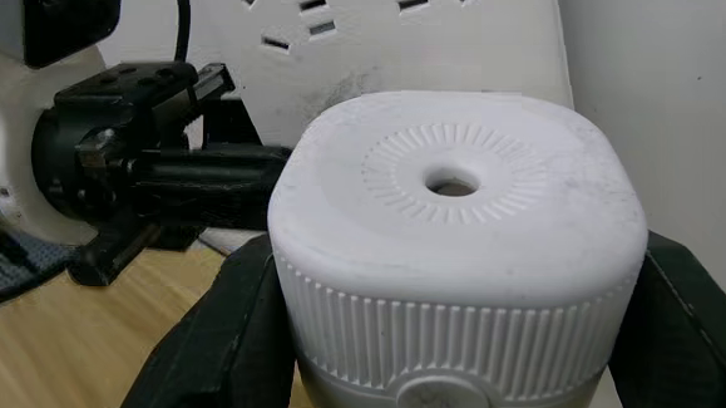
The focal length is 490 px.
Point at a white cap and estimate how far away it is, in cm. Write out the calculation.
Position in the image: (455, 318)
Opposite edges: (277, 264), (634, 283)
Span in pixels = √((634 − 277)² + (283 − 264)²) = 358 px
Physical span ≈ 5.0 cm
Distance = focal length × physical span ÷ span in pixels = 490 × 5.0 ÷ 358 = 6.8 cm
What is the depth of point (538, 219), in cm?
7.0
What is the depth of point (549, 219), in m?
0.070
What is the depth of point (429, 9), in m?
0.103
